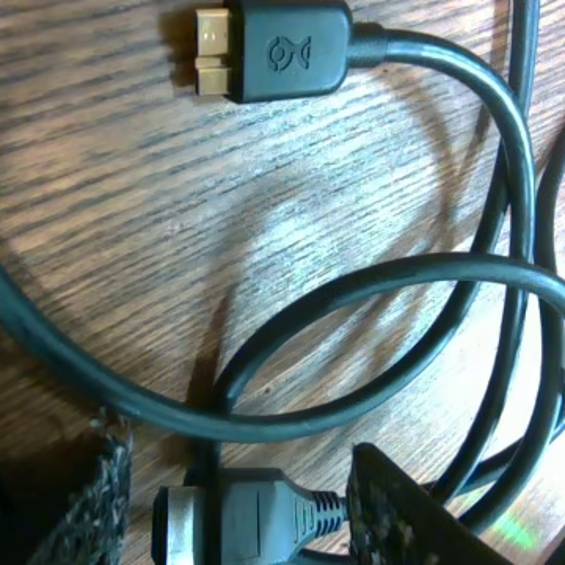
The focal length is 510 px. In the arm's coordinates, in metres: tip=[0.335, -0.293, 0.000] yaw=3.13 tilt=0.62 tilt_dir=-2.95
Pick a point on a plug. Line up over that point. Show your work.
Plug: at (236, 518)
Going straight down, the gripper lands at: (239, 464)
Gap right in the image ≈ -0.004 m
Gap up in the image ≈ -0.008 m
Image right, in the arm's axes = (cos(yaw), sin(yaw)) = (cos(3.13), sin(3.13)) = (-1.000, 0.012)
Image up, in the arm's axes = (-sin(yaw), cos(yaw)) = (-0.012, -1.000)
Move = gap right × image right + gap up × image up = -0.004 × (-1.000, 0.012) + (-0.008) × (-0.012, -1.000) = (0.004, 0.008) m
New position = tip + move = (0.335, -0.293) + (0.004, 0.008) = (0.339, -0.285) m
Length of the move = √(0.004² + 0.008²) = 0.009 m
Lined up already (within 0.02 m)? 0.009 < 0.02, so yes
